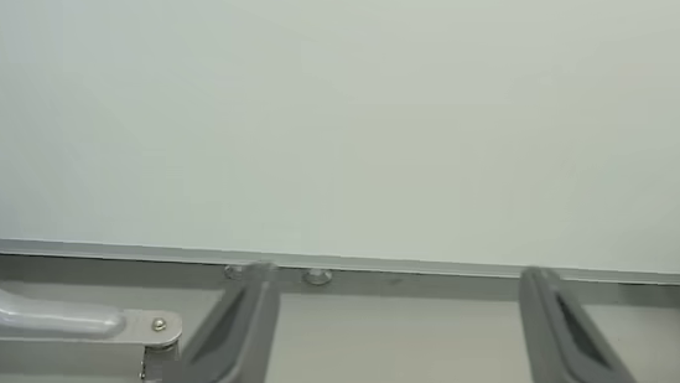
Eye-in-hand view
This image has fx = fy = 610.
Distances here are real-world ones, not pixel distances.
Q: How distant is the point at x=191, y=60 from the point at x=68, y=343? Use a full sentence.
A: Between the point at x=68, y=343 and the point at x=191, y=60, the distance is 301 millimeters.
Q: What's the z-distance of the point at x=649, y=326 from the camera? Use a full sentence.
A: Along the camera's viewing axis, the point at x=649, y=326 is 805 millimeters out.
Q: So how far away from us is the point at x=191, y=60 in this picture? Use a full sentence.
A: From the viewpoint of this photo, the point at x=191, y=60 is 593 millimeters away.
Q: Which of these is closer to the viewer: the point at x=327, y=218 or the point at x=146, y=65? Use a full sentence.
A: Of the point at x=327, y=218 and the point at x=146, y=65, nearest the camera position is the point at x=146, y=65.
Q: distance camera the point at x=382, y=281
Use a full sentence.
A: In camera coordinates, the point at x=382, y=281 has a depth of 825 millimeters.
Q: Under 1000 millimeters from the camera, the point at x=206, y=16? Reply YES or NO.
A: YES
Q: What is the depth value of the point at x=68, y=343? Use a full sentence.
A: The distance from the camera to the point at x=68, y=343 comes out to 591 millimeters.
